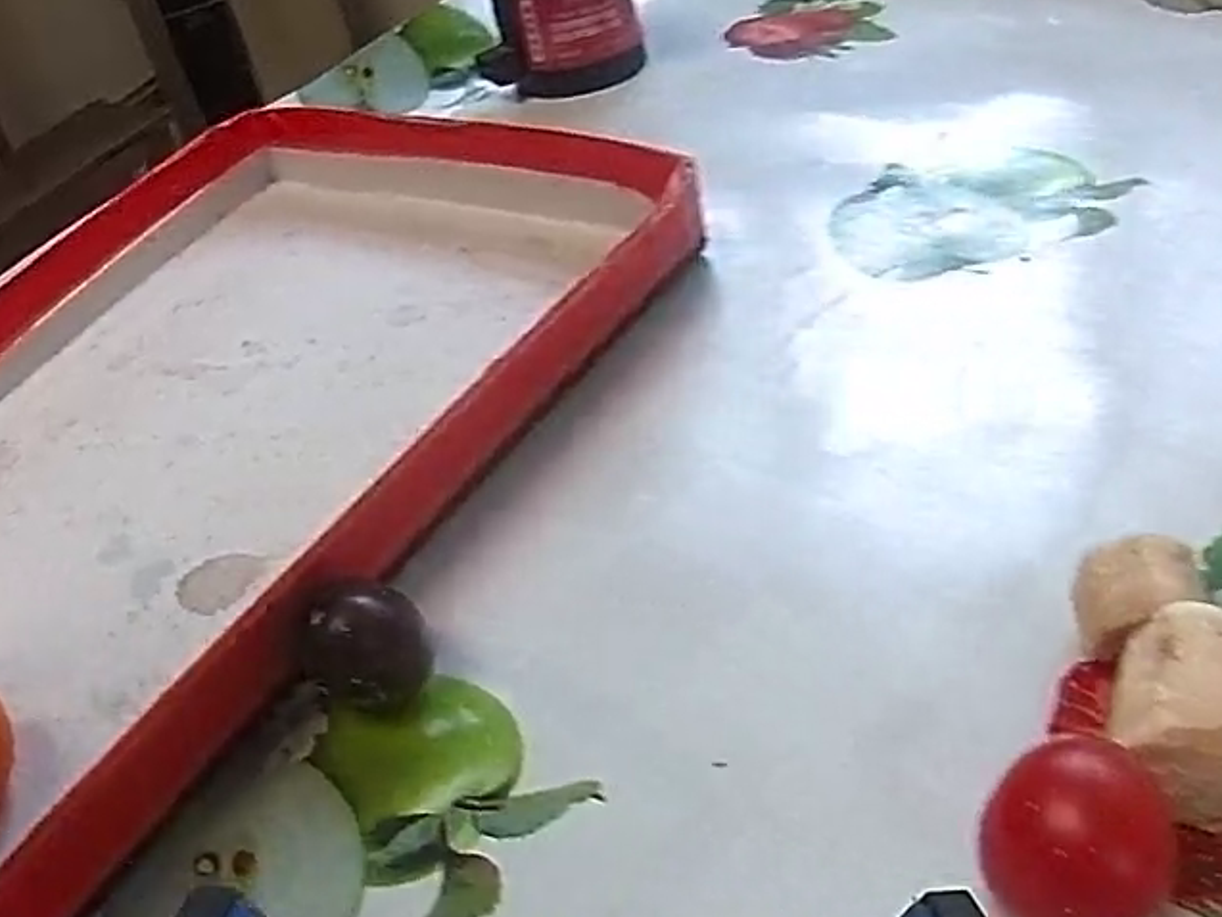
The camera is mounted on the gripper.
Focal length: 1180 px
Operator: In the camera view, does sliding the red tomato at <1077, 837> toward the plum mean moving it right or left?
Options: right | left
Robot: left
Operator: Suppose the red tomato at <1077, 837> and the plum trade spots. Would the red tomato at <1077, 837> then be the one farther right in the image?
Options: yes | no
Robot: no
